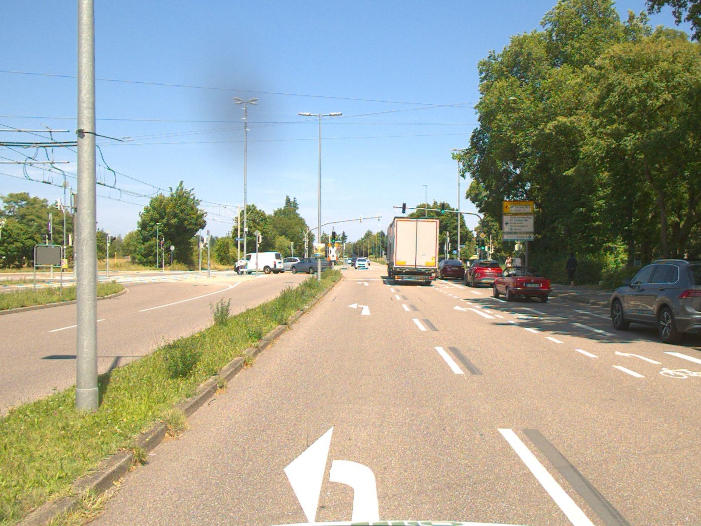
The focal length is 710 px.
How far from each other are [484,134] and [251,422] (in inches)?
1811

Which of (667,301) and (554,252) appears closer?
(667,301)

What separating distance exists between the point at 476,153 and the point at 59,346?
132 ft

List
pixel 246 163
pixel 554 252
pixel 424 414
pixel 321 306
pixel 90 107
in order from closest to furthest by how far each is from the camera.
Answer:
pixel 90 107, pixel 424 414, pixel 321 306, pixel 554 252, pixel 246 163

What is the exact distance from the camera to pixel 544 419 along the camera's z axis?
6850mm

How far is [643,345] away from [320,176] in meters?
26.2

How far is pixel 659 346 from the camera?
13.3 meters

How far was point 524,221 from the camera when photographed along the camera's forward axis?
5149 cm

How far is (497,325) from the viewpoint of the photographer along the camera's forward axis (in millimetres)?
17100

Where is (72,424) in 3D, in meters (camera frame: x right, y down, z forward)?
(-2.26, 1.25, 5.83)

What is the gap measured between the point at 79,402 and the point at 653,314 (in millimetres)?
12270

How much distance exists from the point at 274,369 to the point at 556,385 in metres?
3.76

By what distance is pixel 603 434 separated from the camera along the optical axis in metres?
6.29

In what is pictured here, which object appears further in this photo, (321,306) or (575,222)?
(575,222)

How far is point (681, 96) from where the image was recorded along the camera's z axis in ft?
90.5

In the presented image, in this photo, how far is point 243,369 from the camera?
9624 millimetres

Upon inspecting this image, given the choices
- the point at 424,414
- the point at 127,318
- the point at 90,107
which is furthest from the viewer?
the point at 127,318

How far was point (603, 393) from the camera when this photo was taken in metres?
8.29

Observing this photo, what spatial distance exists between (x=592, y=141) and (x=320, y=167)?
14.3 meters

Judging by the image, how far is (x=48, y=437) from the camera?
5.48 meters

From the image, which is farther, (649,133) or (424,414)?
(649,133)

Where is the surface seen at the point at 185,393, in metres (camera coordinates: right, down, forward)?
(-1.68, 1.27, 7.25)

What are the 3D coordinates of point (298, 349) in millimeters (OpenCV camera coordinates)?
(-871, 1379, 11945)
